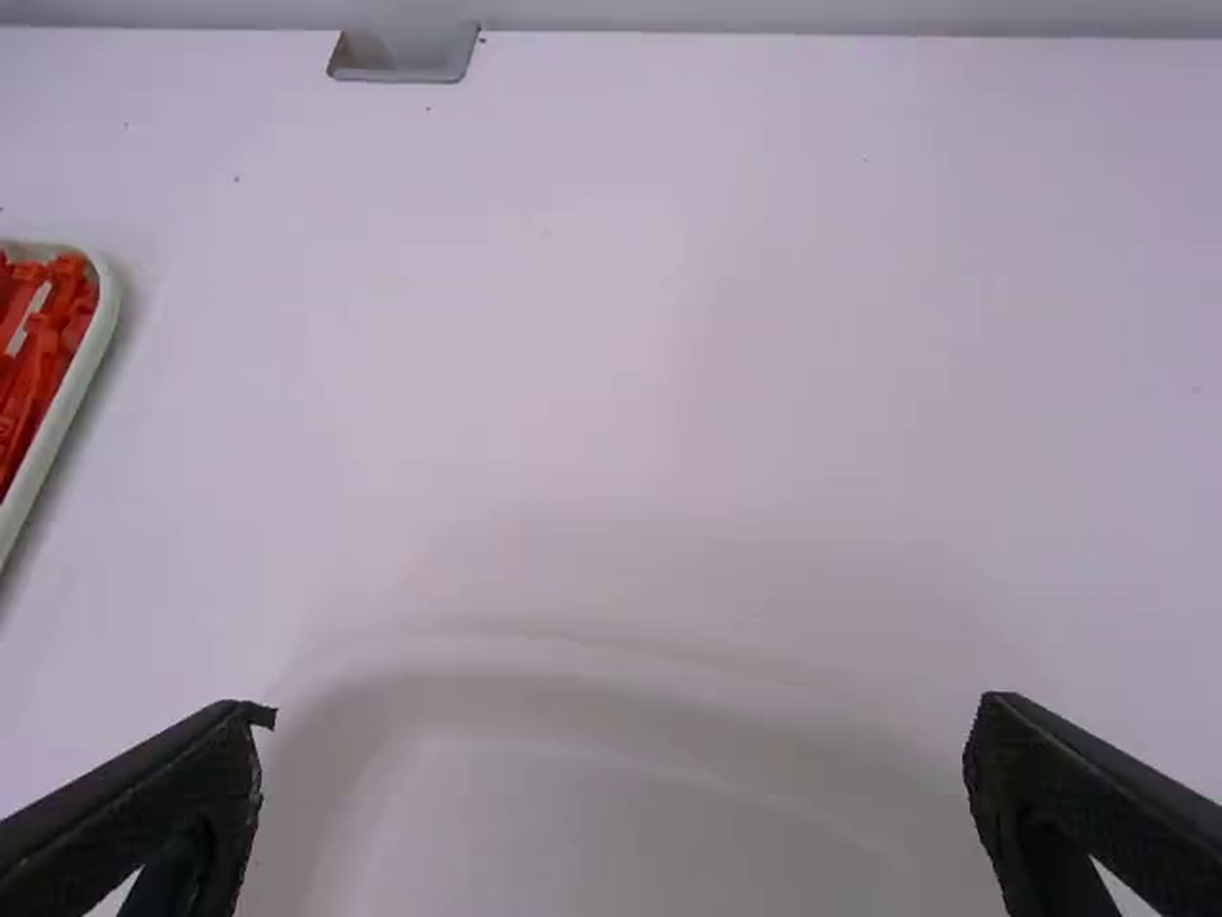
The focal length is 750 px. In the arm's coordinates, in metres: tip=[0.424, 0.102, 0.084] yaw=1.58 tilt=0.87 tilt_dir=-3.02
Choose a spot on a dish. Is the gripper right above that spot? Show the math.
Dish: at (611, 803)
Spot straight below the gripper: (674, 766)
Offset right in the picture ≈ -0.017 m
Offset up in the picture ≈ -0.009 m
Picture right, in the arm's axes = (cos(yaw), sin(yaw)) = (cos(1.58), sin(1.58)) = (-0.009, 1.000)
Picture up, in the arm's axes = (-sin(yaw), cos(yaw)) = (-1.000, -0.009)
Move = offset right × picture right + offset up × picture up = -0.017 × (-0.009, 1.000) + (-0.009) × (-1.000, -0.009) = (0.009, -0.017) m
New position = tip + move = (0.424, 0.102) + (0.009, -0.017) = (0.433, 0.085) m
Distance to move = √(0.009² + (-0.017)²) = 0.019 m
Lined up (within 0.02 m)? 0.019 < 0.02, so yes
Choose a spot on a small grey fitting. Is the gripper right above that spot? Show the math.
Small grey fitting: at (401, 52)
Spot straight below the gripper: (674, 766)
Offset right in the picture ≈ -0.114 m
Offset up in the picture ≈ 0.303 m
Picture right, in the arm's axes = (cos(yaw), sin(yaw)) = (cos(1.58), sin(1.58)) = (-0.009, 1.000)
Picture up, in the arm's axes = (-sin(yaw), cos(yaw)) = (-1.000, -0.009)
Move = offset right × picture right + offset up × picture up = -0.114 × (-0.009, 1.000) + 0.303 × (-1.000, -0.009) = (-0.302, -0.117) m
New position = tip + move = (0.424, 0.102) + (-0.302, -0.117) = (0.122, -0.015) m
Distance to move = √((-0.302)² + (-0.117)²) = 0.324 m
Lined up (within 0.02 m)? 0.324 ≥ 0.02, so no
